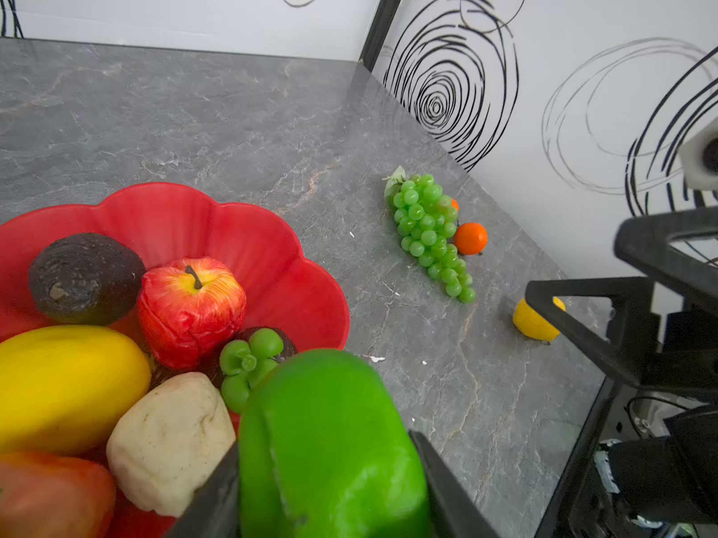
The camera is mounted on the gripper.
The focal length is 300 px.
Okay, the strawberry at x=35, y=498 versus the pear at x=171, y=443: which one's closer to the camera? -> strawberry
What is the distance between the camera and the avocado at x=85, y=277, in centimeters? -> 15.8
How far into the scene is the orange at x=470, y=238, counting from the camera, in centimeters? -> 42.7
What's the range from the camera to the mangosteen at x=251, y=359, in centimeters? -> 18.5
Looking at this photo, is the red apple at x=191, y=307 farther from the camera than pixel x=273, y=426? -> Yes.
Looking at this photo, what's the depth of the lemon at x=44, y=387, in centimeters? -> 13.1
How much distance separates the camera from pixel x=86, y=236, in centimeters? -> 17.8
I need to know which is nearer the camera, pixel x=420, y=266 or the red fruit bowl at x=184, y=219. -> red fruit bowl at x=184, y=219
